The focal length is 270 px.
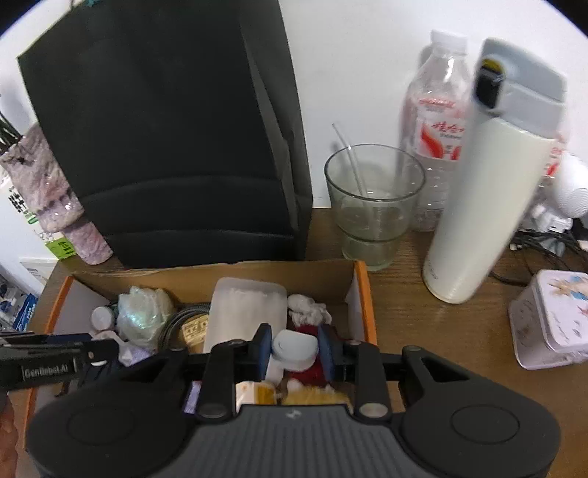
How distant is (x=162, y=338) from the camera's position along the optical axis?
0.746 feet

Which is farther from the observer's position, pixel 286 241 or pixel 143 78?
pixel 286 241

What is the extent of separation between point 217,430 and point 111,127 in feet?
0.775

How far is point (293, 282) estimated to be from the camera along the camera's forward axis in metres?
0.224

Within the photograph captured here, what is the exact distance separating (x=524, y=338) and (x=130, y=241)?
437 millimetres

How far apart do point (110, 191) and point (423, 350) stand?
29.4 cm

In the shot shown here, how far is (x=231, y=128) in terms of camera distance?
0.532 ft

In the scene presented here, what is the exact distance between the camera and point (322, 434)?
0.161 feet

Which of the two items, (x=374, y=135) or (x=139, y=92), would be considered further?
(x=374, y=135)

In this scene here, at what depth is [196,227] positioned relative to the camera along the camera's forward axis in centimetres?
25.4

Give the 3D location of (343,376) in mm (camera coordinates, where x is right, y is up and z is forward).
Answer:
(17, -40, 92)

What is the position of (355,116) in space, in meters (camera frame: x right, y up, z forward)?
(0.062, 0.153, 0.248)

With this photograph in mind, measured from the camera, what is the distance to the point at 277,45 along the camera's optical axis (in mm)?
158

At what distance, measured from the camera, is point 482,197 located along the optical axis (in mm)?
145

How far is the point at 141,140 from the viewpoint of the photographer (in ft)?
0.589

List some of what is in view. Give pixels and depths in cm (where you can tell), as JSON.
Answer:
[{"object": "plain white wall", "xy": [349, 55], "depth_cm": 19.6}, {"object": "black paper bag", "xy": [165, 129], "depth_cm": 17.0}, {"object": "water bottle", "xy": [437, 129]}, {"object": "white flask", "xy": [489, 184], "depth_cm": 13.4}, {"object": "drinking glass", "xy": [373, 206]}]

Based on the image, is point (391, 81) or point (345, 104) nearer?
point (391, 81)

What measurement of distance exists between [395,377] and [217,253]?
0.732 ft
